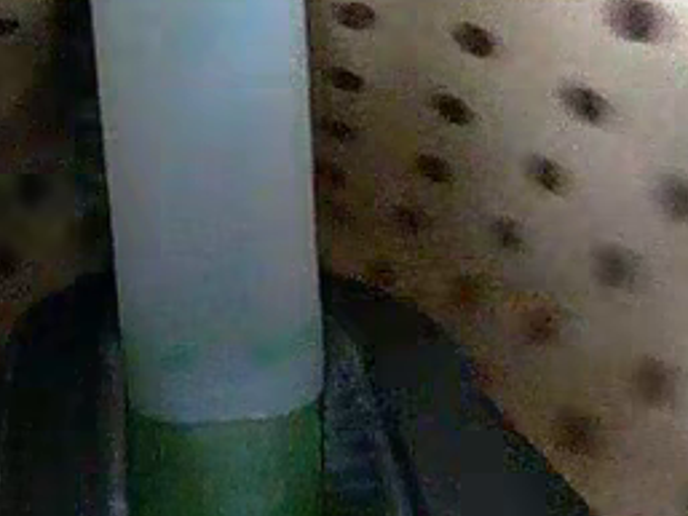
Query: is pixel (105,36) further away than 30 mm from cam
Result: yes
Query: is pixel (584,239) further away than 40 mm from cam
Result: yes
Query: is pixel (464,217) further away than 220 mm from cam
Result: no
Query: is pixel (448,60) further away than 60 mm from cam
Result: yes
Query: is pixel (512,172) further away than 170 mm from cam
Result: no
Query: is pixel (397,364) further away than 100 mm from cam
Result: no
Query: Give me the range from the camera to pixel (1,410). I need it in millimeters. A rough figure will do.
Result: 72 mm
Query: What's the straight distance from pixel (464,217) over to pixel (584,239), in millimeters? A rough figure will do.
Result: 13 mm
